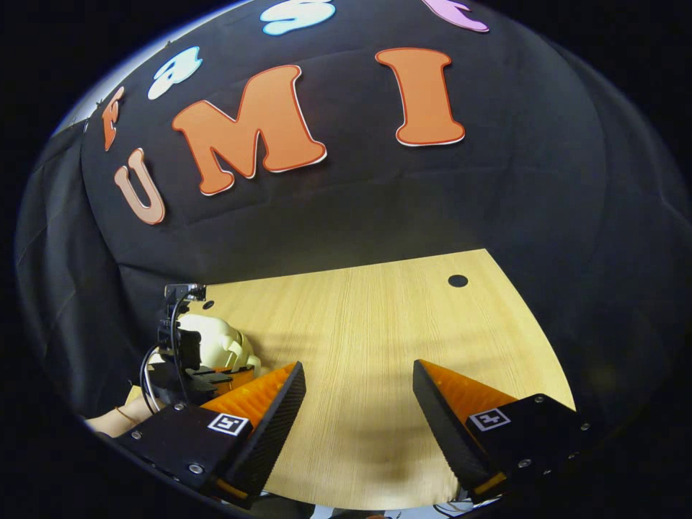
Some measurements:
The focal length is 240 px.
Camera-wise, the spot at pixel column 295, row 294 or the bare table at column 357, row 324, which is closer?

The bare table at column 357, row 324 is closer to the camera.

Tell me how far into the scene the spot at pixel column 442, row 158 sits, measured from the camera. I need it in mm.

That's 446mm.

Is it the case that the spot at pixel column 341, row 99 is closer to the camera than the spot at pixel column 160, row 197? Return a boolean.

True

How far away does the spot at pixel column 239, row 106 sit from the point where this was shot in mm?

About 363mm from the camera.

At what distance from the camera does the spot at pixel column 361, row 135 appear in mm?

Close to 426mm.

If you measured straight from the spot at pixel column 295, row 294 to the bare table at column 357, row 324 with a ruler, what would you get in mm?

Straight line: 246mm.

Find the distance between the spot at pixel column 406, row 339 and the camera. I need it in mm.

Roughly 465mm.

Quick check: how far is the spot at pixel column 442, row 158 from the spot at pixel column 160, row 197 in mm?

Estimated: 815mm.

